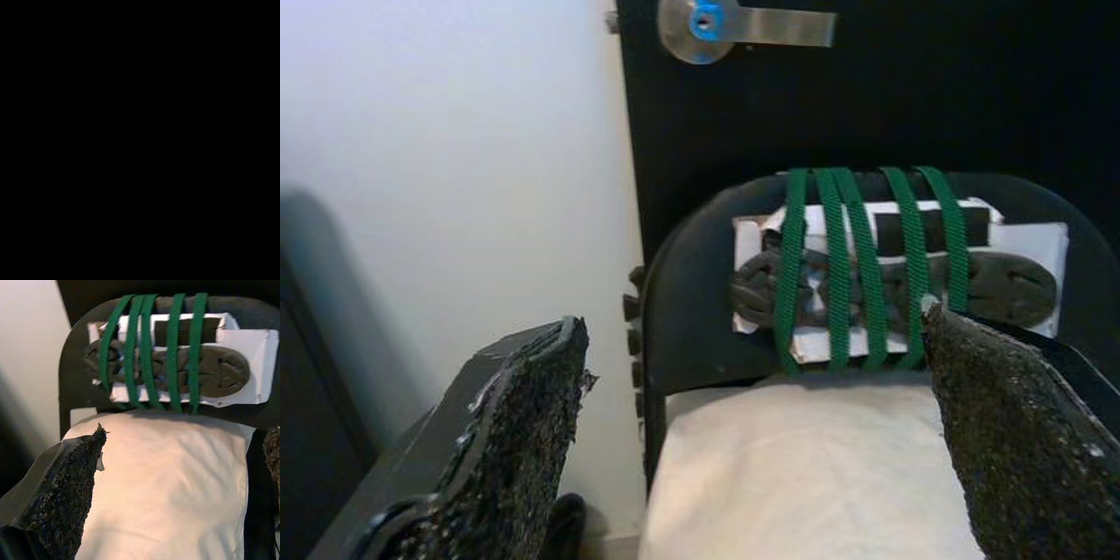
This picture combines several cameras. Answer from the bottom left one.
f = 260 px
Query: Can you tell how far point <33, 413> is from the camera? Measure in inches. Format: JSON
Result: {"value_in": 33.5}
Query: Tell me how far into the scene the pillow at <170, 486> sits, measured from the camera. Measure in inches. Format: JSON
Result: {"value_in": 13.5}
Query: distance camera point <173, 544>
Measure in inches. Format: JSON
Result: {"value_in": 11.3}
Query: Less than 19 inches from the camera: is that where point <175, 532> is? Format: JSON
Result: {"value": true}
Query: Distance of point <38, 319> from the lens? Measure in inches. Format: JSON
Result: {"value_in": 21.0}
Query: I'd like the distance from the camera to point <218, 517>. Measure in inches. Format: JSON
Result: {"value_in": 12.9}
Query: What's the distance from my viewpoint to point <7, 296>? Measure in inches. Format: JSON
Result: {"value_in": 20.5}
